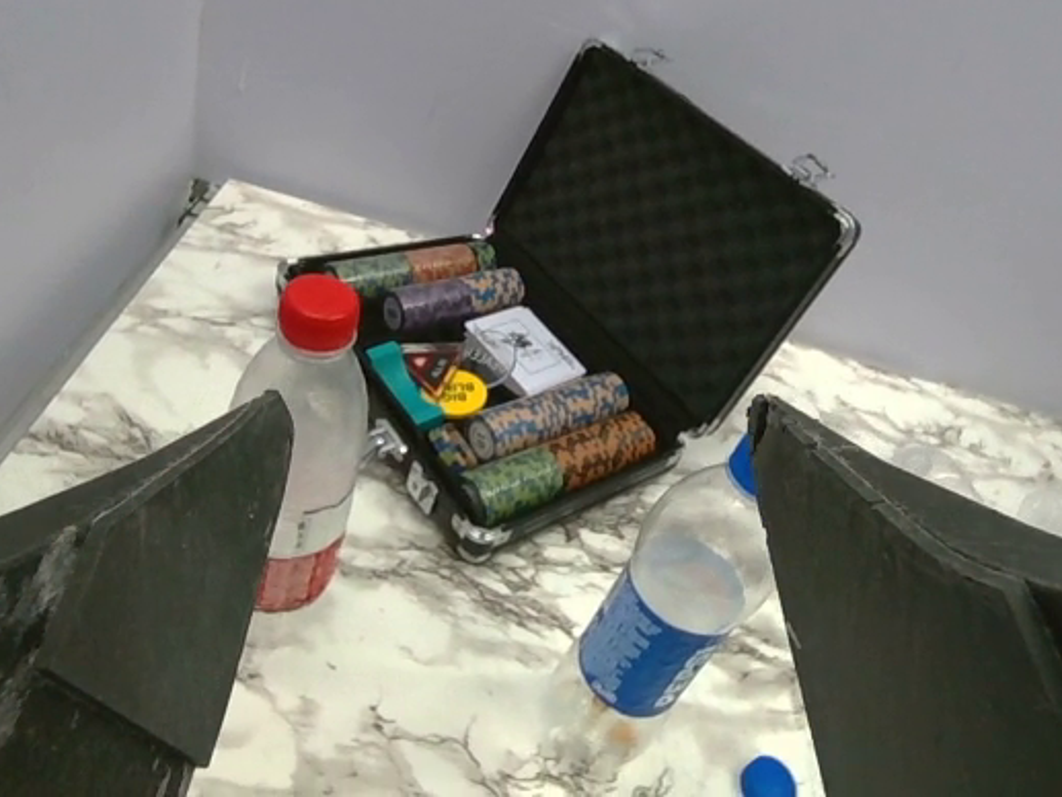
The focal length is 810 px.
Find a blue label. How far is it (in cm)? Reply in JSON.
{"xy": [637, 662], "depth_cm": 37.9}
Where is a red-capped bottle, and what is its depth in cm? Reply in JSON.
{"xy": [309, 364], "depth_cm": 32.9}
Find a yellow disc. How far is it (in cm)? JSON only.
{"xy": [463, 395], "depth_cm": 61.1}
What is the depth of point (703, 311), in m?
0.640
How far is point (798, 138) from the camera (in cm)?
75.9
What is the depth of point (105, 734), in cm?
8.7
